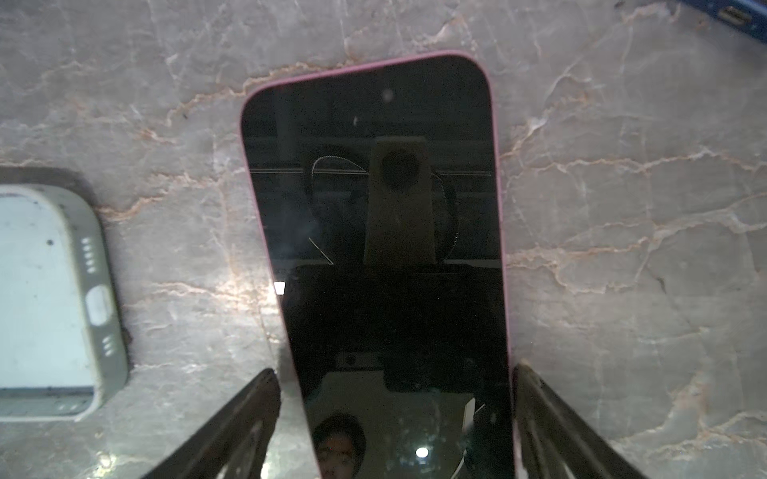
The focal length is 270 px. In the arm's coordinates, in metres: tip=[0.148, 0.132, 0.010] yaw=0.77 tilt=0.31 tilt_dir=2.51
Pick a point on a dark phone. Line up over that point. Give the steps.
Dark phone: at (371, 143)
Going straight down, the gripper lands at: (390, 384)
Gap right in the image ≈ -0.005 m
Gap up in the image ≈ 0.076 m
Image right, in the arm's axes = (cos(yaw), sin(yaw)) = (cos(0.77), sin(0.77)) = (0.718, 0.696)
Image up, in the arm's axes = (-sin(yaw), cos(yaw)) = (-0.696, 0.718)
Move = gap right · image right + gap up · image up = -0.005 · (0.718, 0.696) + 0.076 · (-0.696, 0.718) = (-0.056, 0.051) m
Target = tip + move = (0.148, 0.132) + (-0.056, 0.051) = (0.092, 0.183) m
Length of the move = √((-0.056)² + 0.051²) = 0.076 m
Lined up before moving (within 0.02 m)? 0.076 ≥ 0.02, so no
